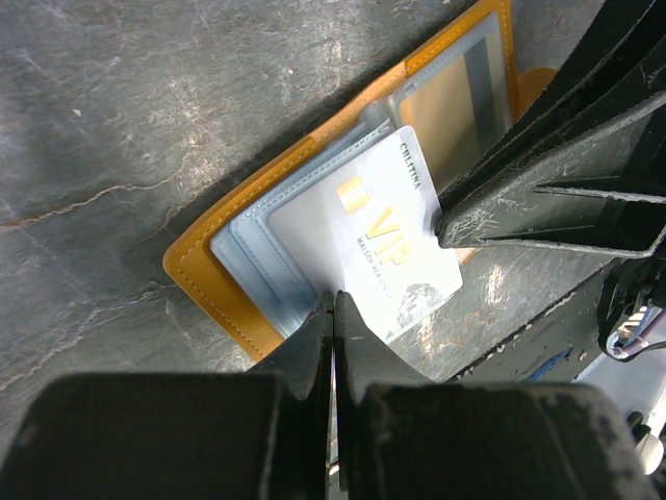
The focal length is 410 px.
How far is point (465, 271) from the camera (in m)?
0.216
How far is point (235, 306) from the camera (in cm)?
13.2
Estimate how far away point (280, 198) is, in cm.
12.5
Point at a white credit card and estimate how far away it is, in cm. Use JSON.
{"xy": [357, 233], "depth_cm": 14.2}
